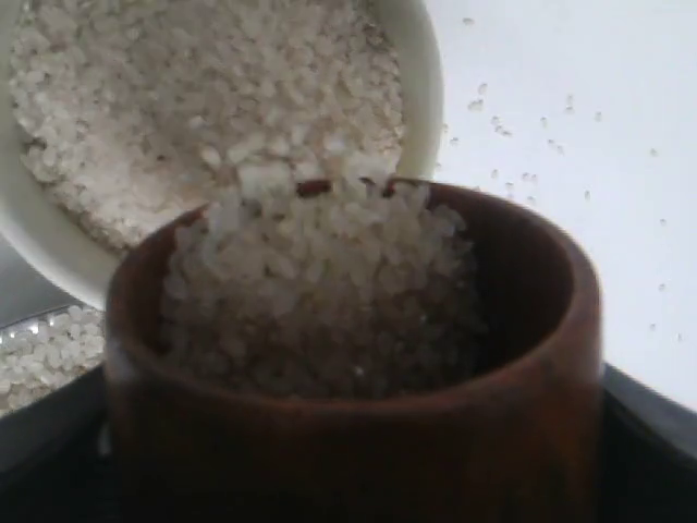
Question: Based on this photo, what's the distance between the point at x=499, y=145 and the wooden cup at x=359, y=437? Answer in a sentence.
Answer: They're about 20.0 cm apart.

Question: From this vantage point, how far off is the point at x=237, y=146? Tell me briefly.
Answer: 15.2 cm, roughly.

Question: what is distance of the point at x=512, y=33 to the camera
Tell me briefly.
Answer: Approximately 22.7 cm.

